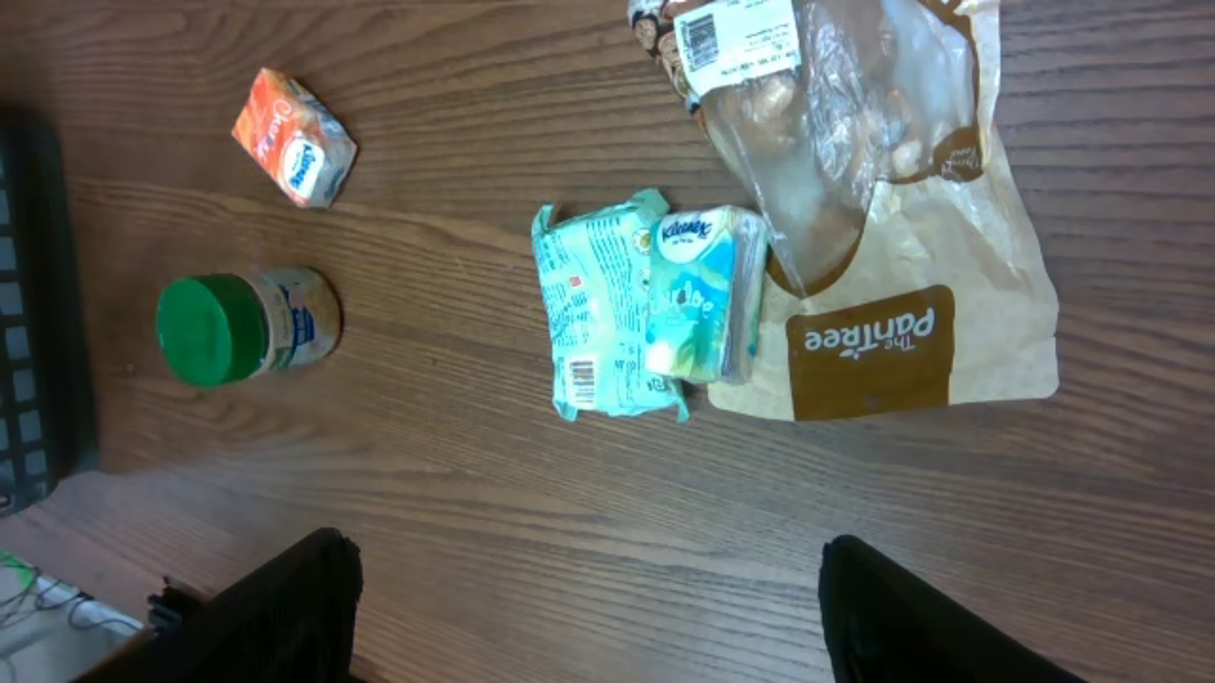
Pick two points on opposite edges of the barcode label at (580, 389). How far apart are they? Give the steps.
Real size ~ 2.9 cm
Edges: (580, 357), (580, 408)
Size in pixels = 408 - 357 = 51 px
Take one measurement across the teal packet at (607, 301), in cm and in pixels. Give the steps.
Real size ~ 11.0 cm
Edges: (599, 211), (618, 415)
Size in pixels = sqrt((618 - 599)**2 + (415 - 211)**2) = 205 px
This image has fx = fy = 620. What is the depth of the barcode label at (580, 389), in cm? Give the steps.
Distance from the camera = focal length * real size / size in pixels = 620 * 2.9 / 51 = 35.3 cm
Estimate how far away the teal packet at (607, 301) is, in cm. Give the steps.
Distance from the camera = focal length * real size / size in pixels = 620 * 11.0 / 205 = 33.3 cm
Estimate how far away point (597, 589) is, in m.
0.38
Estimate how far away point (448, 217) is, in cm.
37.5
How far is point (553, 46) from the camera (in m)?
0.33
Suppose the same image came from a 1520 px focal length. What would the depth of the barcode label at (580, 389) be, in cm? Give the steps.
Distance from the camera = focal length * real size / size in pixels = 1520 * 2.9 / 51 = 86.4 cm
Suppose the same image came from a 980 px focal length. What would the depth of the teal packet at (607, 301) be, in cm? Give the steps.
Distance from the camera = focal length * real size / size in pixels = 980 * 11.0 / 205 = 52.6 cm
